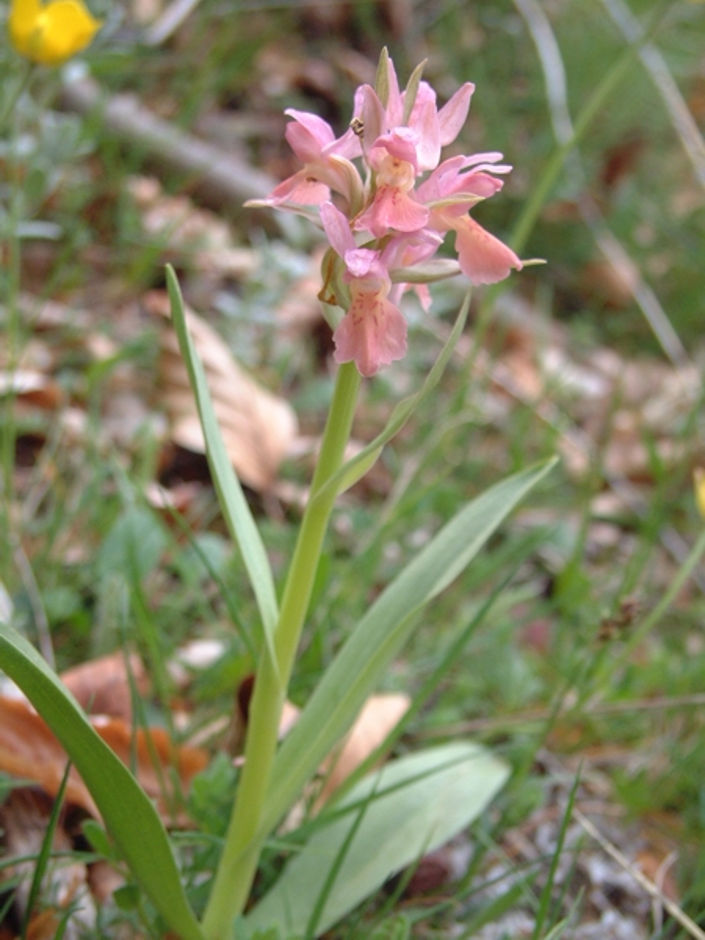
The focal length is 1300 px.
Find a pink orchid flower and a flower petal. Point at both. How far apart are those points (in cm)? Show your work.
Pink orchid flower: at (392, 209), depth ≈ 20.4 cm
Flower petal: at (370, 332), depth ≈ 20.7 cm
Difference in the image plane ≈ 1.9 cm
Depth difference = 20.7 - 20.4 = 0.3 cm
Total distance = sqrt(difference in the image plane^2 + depth difference^2) = sqrt(1.9^2 + 0.3^2) = 1.9 cm
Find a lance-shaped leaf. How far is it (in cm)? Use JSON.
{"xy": [226, 478], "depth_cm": 22.7}
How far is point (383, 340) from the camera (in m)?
0.21
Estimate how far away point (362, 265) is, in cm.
20.3
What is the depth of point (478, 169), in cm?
21.4
